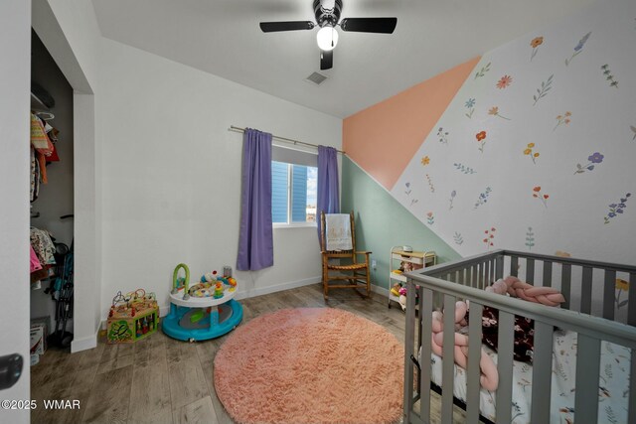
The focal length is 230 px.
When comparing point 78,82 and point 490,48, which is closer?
point 78,82

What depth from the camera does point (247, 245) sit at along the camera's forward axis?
2693 millimetres

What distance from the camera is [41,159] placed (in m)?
1.41

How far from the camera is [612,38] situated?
4.95ft

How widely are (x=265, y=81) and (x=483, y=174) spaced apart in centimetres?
246

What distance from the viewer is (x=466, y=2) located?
5.18ft

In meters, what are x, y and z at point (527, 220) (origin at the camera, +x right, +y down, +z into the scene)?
(1.71, 0.07, 1.85)

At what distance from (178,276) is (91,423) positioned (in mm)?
1268

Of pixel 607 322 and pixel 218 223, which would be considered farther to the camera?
pixel 218 223

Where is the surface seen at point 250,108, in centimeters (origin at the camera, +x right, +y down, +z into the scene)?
(-81, -125, 273)

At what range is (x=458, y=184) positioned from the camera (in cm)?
226

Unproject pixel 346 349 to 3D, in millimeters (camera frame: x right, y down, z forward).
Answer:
(226, 1095, 1805)

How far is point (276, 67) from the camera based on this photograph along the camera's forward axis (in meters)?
2.31

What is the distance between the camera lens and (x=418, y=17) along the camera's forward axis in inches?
66.7

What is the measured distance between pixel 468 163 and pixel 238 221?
8.29ft

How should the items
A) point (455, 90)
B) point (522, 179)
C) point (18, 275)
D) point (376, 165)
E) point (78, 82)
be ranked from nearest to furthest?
point (18, 275)
point (78, 82)
point (522, 179)
point (455, 90)
point (376, 165)

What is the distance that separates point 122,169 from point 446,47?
3.09m

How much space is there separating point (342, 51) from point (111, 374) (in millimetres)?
3042

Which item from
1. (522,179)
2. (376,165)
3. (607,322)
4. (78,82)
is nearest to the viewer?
(607,322)

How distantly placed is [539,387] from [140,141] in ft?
9.87

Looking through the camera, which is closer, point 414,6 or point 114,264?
point 414,6

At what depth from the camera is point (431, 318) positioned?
3.39ft

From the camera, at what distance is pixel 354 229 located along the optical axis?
128 inches
